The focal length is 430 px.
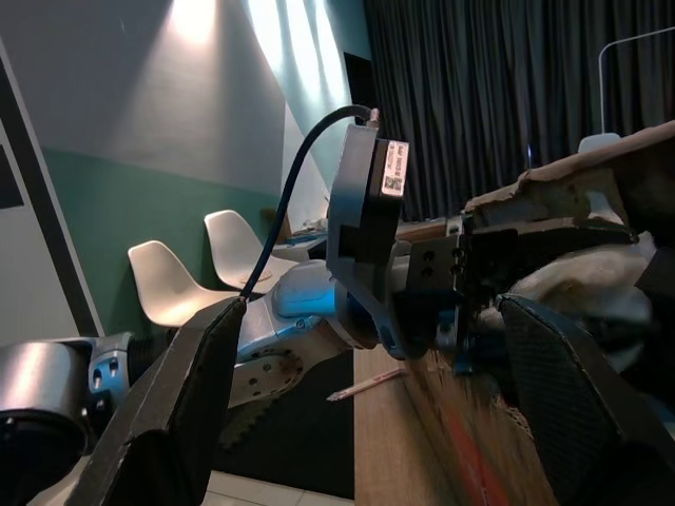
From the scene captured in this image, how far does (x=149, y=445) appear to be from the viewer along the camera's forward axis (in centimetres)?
6.4

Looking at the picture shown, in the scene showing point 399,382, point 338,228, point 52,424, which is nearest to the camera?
point 338,228

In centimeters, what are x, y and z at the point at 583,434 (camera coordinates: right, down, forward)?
(4.2, 3.2, 7.2)

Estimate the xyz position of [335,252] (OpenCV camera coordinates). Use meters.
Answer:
(-0.001, 0.002, 0.163)

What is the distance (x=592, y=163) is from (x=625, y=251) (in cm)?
4.1

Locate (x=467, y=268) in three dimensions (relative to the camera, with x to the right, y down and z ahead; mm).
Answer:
(58, 10, 190)

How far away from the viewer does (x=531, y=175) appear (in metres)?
0.191

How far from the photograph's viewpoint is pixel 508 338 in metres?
0.109

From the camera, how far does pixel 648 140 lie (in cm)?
18.3

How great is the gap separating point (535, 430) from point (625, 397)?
0.093 feet

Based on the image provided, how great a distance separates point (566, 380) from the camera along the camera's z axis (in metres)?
0.077

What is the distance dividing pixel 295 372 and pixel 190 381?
0.716ft

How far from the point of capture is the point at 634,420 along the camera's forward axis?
6.5 cm

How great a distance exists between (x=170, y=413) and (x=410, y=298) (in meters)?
0.140

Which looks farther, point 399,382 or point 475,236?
point 399,382

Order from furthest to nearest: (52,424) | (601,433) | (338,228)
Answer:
(52,424) > (338,228) > (601,433)

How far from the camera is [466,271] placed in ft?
0.620

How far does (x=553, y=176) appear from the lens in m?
0.189

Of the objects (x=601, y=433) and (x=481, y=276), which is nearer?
(x=601, y=433)

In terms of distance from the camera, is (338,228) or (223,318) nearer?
(223,318)

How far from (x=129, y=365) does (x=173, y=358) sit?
23.1 cm

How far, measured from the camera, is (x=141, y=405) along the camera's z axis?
68mm

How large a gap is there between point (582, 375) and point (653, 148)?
0.527ft
